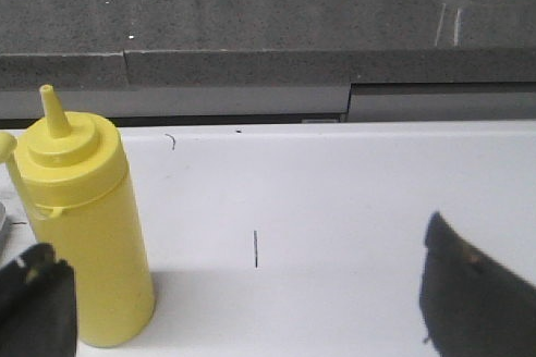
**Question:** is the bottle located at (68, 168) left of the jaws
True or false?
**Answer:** True.

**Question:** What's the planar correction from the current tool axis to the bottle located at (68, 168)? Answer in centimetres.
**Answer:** Move 9.1 centimetres to the left and 4.6 centimetres down.

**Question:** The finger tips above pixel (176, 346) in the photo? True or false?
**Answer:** True.

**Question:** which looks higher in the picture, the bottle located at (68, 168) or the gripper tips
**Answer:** In the picture, the bottle located at (68, 168) appears higher than the gripper tips.

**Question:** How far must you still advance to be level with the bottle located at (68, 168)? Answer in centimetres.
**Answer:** Something like 15.8 centimetres.

